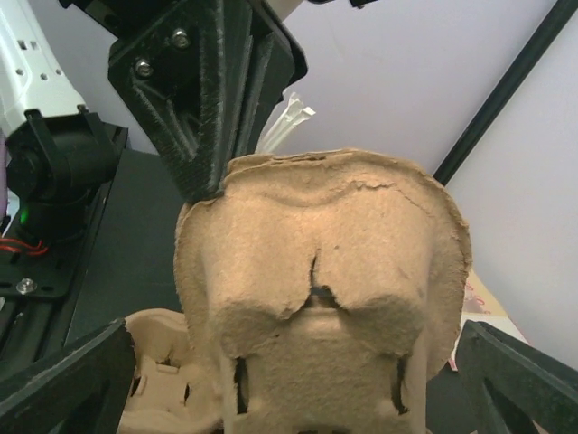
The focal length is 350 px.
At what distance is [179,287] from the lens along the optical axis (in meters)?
0.135

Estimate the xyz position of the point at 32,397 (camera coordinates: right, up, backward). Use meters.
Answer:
(-0.044, -0.031, -0.060)

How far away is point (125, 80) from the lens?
139 millimetres

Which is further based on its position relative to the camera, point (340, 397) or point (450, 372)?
point (450, 372)

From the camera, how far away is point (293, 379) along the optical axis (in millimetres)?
98

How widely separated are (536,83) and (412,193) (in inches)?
32.49

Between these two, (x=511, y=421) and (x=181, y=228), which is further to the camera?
(x=181, y=228)

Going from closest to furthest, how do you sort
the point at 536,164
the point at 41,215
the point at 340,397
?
the point at 340,397, the point at 41,215, the point at 536,164

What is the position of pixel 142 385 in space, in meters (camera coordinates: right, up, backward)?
(-0.123, -0.144, -0.302)

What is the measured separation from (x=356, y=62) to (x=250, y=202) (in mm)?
662

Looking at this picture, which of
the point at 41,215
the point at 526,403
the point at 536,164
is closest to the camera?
the point at 526,403

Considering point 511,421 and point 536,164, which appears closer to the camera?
point 511,421

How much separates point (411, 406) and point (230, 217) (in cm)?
7.6

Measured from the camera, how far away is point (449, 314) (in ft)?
0.397

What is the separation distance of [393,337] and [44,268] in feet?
1.289

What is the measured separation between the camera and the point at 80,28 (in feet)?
1.851

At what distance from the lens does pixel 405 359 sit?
0.098 metres

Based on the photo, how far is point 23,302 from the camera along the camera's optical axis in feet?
1.113

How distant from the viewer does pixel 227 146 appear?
12.4cm

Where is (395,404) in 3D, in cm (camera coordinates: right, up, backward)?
(3.1, -5.3, -9.9)

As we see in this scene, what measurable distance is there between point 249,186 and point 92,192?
44.5 cm

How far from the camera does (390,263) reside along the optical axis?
9.2 centimetres

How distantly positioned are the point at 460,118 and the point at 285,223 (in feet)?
2.793
